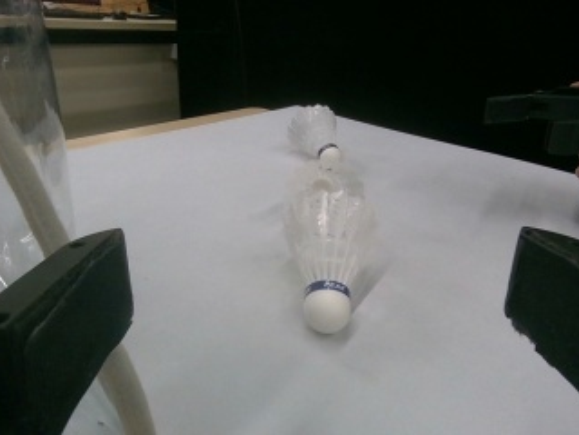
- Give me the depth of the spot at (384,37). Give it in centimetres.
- About 83.7 centimetres
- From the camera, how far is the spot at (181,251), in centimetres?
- About 28.0 centimetres
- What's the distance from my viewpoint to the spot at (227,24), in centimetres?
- About 119.0 centimetres
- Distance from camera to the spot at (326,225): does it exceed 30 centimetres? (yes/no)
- No
